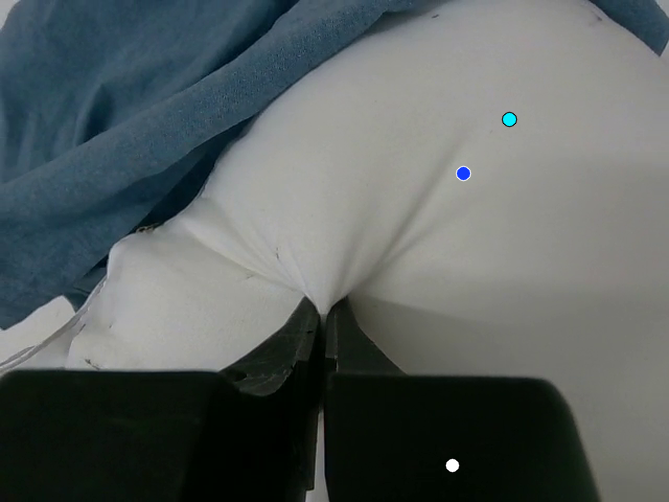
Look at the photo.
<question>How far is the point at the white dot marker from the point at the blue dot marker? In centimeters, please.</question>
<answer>14.8cm</answer>
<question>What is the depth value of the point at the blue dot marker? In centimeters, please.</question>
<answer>16.4cm</answer>
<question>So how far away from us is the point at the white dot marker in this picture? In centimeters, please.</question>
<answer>2.9cm</answer>
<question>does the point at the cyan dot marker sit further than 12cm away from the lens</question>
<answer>yes</answer>
